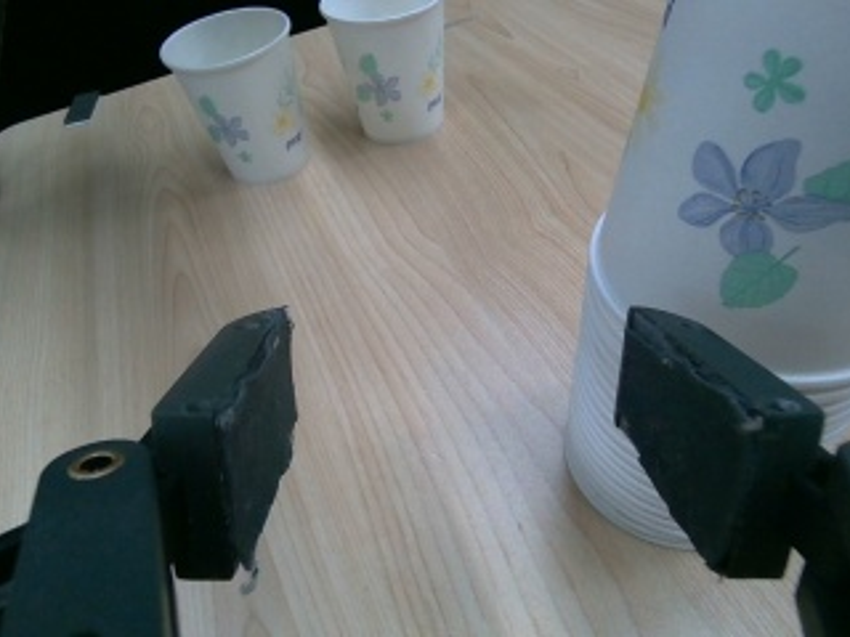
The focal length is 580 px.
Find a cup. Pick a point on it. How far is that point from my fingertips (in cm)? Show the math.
Where the fingertips would meet: at (456, 351), depth ≈ 11.2 cm
Cup: at (237, 72), depth ≈ 29.8 cm
Ahead = object depth − fingertip depth = 29.8 − 11.2 = 18.6 cm
Right of the fingertips ≈ -9.8 cm
Down from the fingertips ≈ -13.4 cm
Distance = √(ahead² + right² + down²) = √(18.6² + (-9.8)² + (-13.4)²) = 24.9 cm
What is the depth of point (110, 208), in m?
0.364
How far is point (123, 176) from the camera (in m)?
0.387
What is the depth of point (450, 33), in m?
0.461
